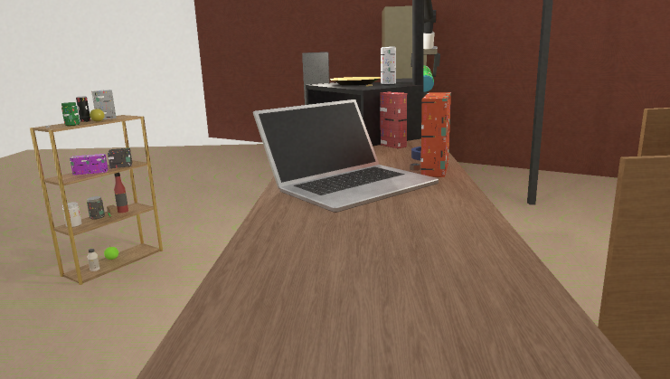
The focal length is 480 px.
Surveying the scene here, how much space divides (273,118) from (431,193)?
0.427 meters

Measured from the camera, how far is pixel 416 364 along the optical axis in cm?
51.0

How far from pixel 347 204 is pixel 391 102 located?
2.193 ft

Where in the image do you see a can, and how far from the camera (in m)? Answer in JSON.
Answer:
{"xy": [388, 65], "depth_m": 1.737}

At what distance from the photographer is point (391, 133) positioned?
160.6 centimetres

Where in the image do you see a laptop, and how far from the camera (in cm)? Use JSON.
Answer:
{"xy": [329, 156], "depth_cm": 125.4}

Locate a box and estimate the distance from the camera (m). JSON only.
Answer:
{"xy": [435, 134], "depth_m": 1.205}

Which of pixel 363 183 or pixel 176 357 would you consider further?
pixel 363 183

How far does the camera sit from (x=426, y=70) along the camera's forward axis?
235.9cm

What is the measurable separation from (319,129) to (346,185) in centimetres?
20.5

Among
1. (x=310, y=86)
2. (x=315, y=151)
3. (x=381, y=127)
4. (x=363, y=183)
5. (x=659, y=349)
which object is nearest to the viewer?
(x=659, y=349)

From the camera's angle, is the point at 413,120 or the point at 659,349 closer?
the point at 659,349

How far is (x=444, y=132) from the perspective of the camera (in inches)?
47.14

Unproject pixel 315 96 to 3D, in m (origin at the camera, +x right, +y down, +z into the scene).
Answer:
(-0.080, -0.377, 1.954)

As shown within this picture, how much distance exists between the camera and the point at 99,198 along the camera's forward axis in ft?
8.797

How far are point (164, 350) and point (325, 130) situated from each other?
818 mm

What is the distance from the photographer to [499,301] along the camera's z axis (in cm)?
63.0

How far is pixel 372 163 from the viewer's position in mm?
1327

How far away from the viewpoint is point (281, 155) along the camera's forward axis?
1178 millimetres

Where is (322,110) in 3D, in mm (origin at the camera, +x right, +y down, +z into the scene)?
(-33, -210, 1287)
